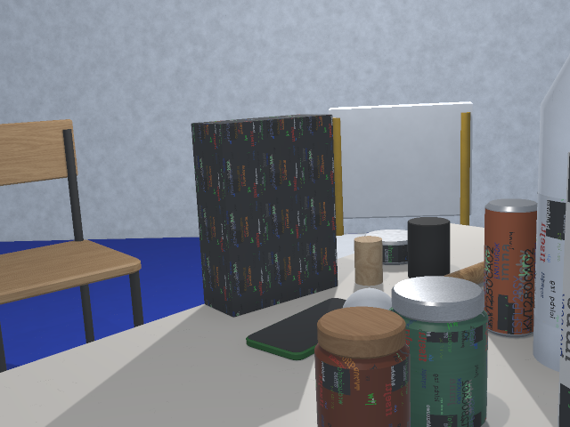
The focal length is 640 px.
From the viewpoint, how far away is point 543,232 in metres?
0.566

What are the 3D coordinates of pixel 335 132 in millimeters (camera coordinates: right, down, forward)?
(150, -241, 1923)

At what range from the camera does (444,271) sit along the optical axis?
0.836 meters

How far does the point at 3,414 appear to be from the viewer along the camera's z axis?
0.537 meters

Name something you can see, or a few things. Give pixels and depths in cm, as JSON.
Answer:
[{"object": "jar", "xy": [362, 369], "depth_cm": 38.9}, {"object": "box", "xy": [265, 210], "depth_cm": 75.0}, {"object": "can", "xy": [509, 266], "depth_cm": 63.1}, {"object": "cylinder", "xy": [368, 261], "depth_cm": 82.8}]

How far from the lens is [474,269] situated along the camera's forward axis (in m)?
0.801

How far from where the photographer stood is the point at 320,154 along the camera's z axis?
2.592 ft

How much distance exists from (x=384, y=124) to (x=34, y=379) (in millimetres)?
1480

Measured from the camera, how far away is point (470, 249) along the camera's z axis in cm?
98.7

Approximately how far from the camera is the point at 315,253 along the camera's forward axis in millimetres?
806

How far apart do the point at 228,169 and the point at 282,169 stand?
76 millimetres

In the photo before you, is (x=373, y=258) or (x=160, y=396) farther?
(x=373, y=258)

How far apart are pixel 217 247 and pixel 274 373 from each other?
19.8 cm

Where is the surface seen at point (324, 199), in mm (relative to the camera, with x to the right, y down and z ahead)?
(50, -17, 804)

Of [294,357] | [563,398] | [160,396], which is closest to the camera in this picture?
[563,398]

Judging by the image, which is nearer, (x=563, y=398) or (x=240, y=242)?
(x=563, y=398)

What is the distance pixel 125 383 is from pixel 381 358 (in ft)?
0.943

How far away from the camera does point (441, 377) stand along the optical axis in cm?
45.6
